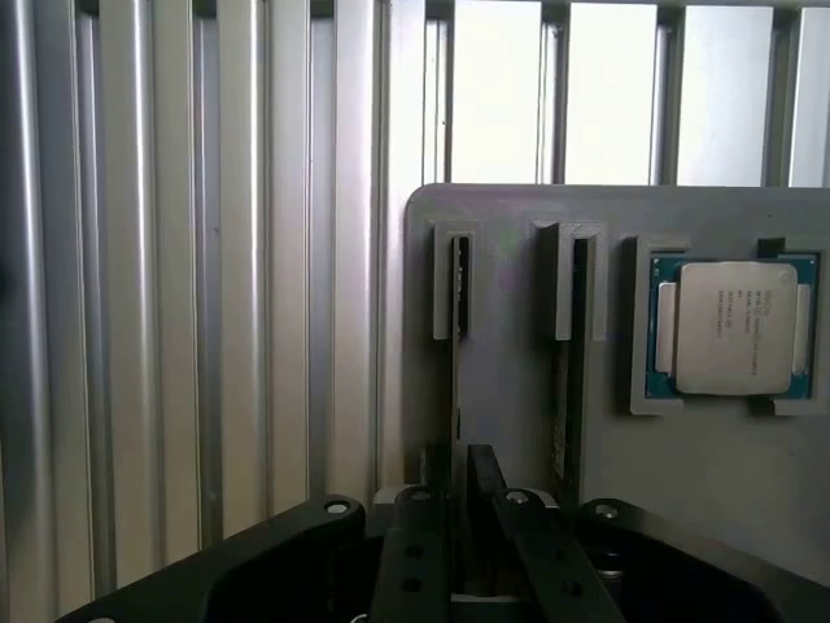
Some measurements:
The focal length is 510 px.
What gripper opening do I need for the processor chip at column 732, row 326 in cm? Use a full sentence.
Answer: Width-wise, the processor chip at column 732, row 326 comes in at 4cm.
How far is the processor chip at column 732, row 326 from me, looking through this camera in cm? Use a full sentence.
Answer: The processor chip at column 732, row 326 lies at roughly 16cm from the camera.
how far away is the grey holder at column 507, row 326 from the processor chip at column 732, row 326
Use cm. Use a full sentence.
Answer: Between the processor chip at column 732, row 326 and the grey holder at column 507, row 326, the distance is 7cm.
